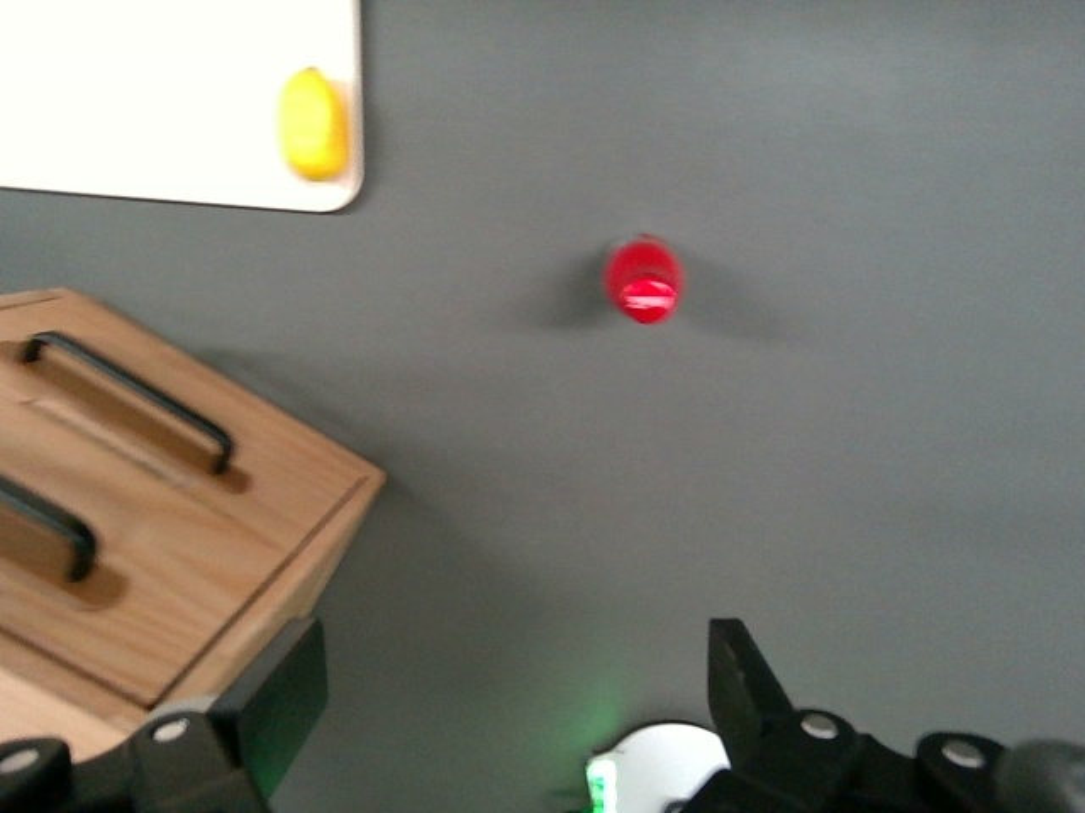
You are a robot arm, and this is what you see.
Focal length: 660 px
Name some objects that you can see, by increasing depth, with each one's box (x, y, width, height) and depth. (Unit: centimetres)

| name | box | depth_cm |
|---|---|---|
| red bottle | [604, 235, 81, 89] | 37.8 |
| wooden drawer box | [0, 290, 383, 447] | 43.2 |
| yellow lemon | [278, 68, 71, 113] | 48.9 |
| white tray | [0, 0, 363, 212] | 53.7 |

